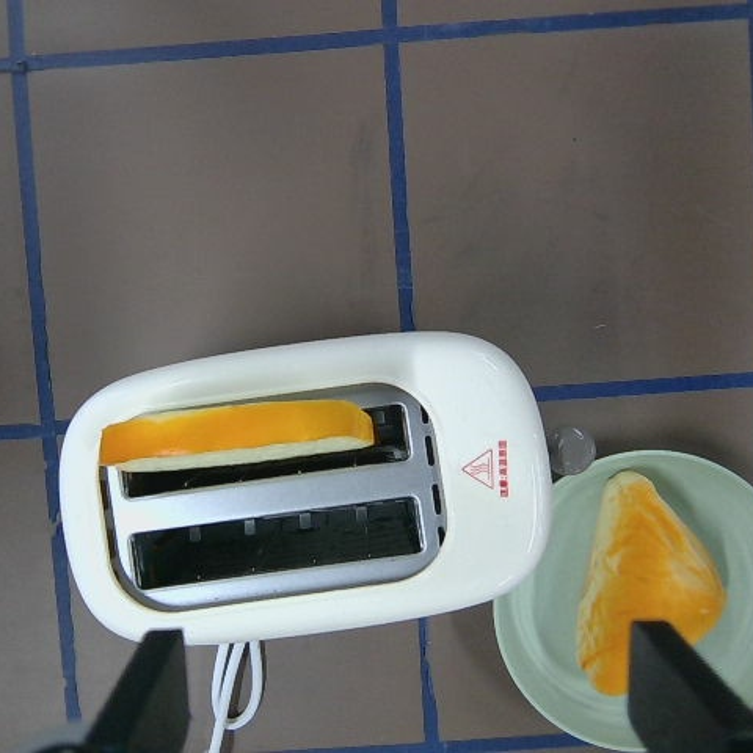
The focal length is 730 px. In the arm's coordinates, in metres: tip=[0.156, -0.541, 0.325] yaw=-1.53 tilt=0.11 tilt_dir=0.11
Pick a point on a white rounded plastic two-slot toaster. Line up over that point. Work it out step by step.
White rounded plastic two-slot toaster: at (419, 524)
Going straight down, the gripper lands at: (379, 506)
Error right in the image ≈ 0.018 m
Error up in the image ≈ -0.009 m
Image right, in the arm's axes = (cos(yaw), sin(yaw)) = (cos(-1.53), sin(-1.53)) = (0.041, -0.999)
Image up, in the arm's axes = (-sin(yaw), cos(yaw)) = (0.999, 0.041)
Move = error right × image right + error up × image up = 0.018 × (0.041, -0.999) + (-0.009) × (0.999, 0.041) = (-0.008, -0.018) m
Goal = tip + move = (0.156, -0.541) + (-0.008, -0.018) = (0.148, -0.559) m
Distance to move = √((-0.008)² + (-0.018)²) = 0.01970 m
Lined up to begin with (within 0.02 m)? 0.01970 < 0.02, so yes
